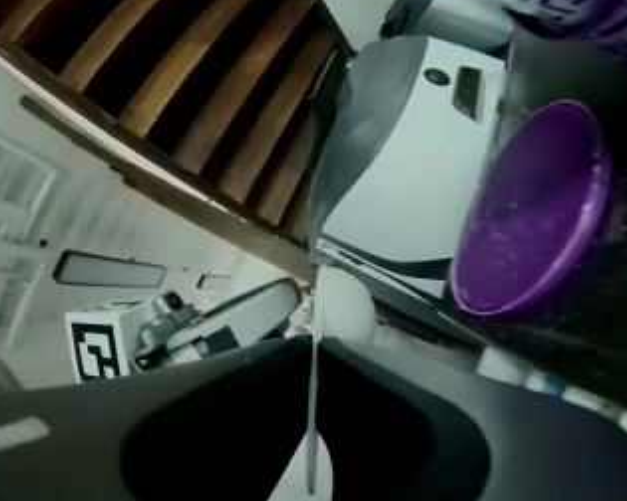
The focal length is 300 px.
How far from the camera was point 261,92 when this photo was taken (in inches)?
52.02

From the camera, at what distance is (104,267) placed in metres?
1.804

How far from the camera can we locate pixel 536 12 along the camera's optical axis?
2.96 inches

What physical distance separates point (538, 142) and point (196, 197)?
168.3 cm

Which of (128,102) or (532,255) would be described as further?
(128,102)

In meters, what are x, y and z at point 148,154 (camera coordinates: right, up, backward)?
(-0.648, 0.354, -1.045)

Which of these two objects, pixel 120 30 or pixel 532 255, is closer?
pixel 532 255

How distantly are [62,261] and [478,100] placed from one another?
6.560 ft

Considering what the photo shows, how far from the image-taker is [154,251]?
9.693ft

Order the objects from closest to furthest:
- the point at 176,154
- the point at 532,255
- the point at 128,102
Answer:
the point at 532,255 < the point at 128,102 < the point at 176,154

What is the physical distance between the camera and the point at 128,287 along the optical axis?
2.205 metres

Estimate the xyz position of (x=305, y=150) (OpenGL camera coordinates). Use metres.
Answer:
(-0.048, 0.569, -1.639)

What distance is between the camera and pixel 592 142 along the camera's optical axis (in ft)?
0.391

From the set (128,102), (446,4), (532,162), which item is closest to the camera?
(532,162)

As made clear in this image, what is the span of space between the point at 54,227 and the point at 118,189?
0.507 metres

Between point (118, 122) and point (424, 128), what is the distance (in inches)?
38.90

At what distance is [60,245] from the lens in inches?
66.92

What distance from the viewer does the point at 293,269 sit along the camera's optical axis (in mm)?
1637

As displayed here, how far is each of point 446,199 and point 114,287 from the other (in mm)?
2310

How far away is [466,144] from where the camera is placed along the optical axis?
43.6 cm

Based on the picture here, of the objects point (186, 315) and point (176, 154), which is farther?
point (176, 154)

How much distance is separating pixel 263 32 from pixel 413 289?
4.484 ft

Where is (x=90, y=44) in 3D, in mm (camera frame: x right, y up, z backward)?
(-800, 680, -755)
